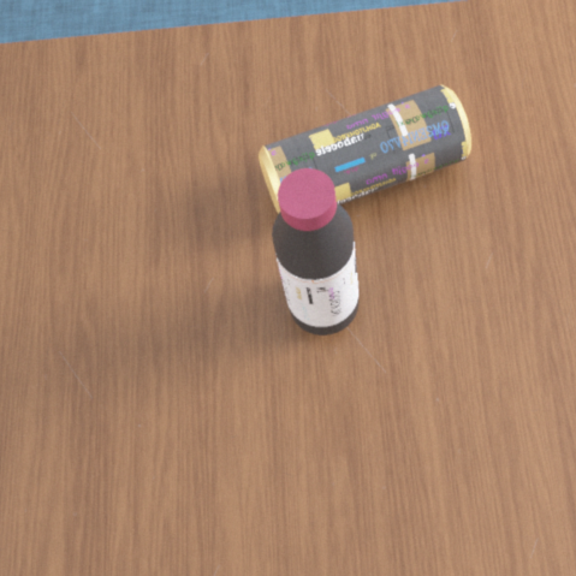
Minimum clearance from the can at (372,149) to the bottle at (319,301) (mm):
31
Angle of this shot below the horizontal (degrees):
65
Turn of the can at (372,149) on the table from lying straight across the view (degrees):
19
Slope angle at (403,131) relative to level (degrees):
20
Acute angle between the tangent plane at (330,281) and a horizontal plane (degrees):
90
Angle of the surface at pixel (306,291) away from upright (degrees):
0
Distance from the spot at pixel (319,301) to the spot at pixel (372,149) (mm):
112
